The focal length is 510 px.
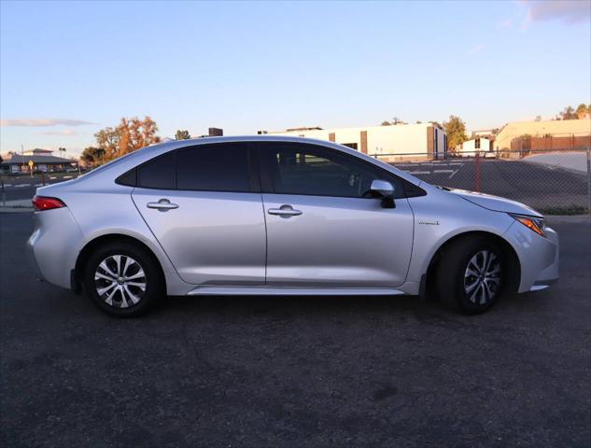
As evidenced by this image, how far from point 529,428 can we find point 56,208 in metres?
4.08

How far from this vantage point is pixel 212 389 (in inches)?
130

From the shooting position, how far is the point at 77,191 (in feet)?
15.3

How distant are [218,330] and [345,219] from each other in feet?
4.78

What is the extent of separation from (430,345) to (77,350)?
9.03 ft

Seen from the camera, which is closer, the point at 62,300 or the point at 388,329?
the point at 388,329

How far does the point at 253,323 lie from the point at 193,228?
998 mm

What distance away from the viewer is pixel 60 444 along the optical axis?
2693 millimetres

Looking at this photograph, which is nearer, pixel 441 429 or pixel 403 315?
pixel 441 429

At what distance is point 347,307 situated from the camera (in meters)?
5.00

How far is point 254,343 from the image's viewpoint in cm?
411

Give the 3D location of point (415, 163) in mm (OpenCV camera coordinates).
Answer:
(3982, -2007, 17141)

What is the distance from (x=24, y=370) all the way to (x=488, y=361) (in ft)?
10.8

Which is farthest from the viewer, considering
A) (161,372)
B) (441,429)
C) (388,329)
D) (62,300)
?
(62,300)

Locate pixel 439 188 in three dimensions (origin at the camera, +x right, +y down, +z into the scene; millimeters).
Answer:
(1378, -344, 4930)

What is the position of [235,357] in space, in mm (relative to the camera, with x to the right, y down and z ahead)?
(-443, 994, 3816)

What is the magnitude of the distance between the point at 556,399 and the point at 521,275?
5.56ft

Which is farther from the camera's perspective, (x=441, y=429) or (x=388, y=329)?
(x=388, y=329)

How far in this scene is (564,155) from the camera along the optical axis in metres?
49.0

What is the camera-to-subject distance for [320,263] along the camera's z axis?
4.50 meters

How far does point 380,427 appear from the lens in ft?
9.26

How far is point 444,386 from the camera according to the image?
3293 mm

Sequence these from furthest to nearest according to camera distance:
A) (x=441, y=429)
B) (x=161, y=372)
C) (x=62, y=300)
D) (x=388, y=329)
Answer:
(x=62, y=300)
(x=388, y=329)
(x=161, y=372)
(x=441, y=429)
